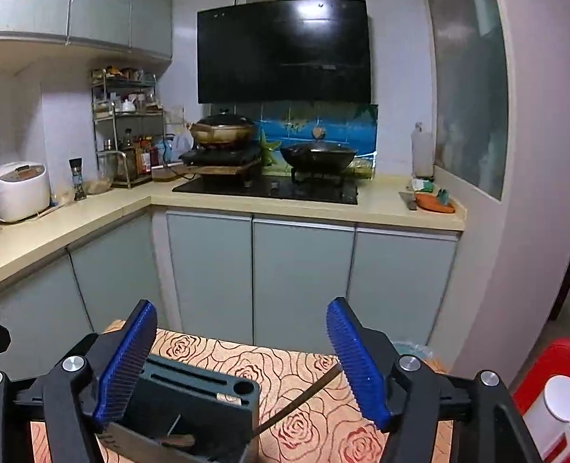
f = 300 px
Seen from the camera, the spot at pixel (222,97) lies at a depth of 1348 millimetres.
Weighing the orange-tan cloth @ (308,455) against the spot at pixel (181,225) for camera distance, the nearer is the orange-tan cloth @ (308,455).
The distance from the camera to the spot at pixel (368,316) is 1097 millimetres.
Comparing the spot at pixel (298,309) with the spot at pixel (398,377), the object at greater depth is the spot at pixel (298,309).
Checking the spot at pixel (363,461) against the spot at pixel (217,121), the one with less depth is the spot at pixel (363,461).
A straight line from the spot at pixel (181,225) to the orange-tan cloth @ (308,455) would be 988 millimetres long.
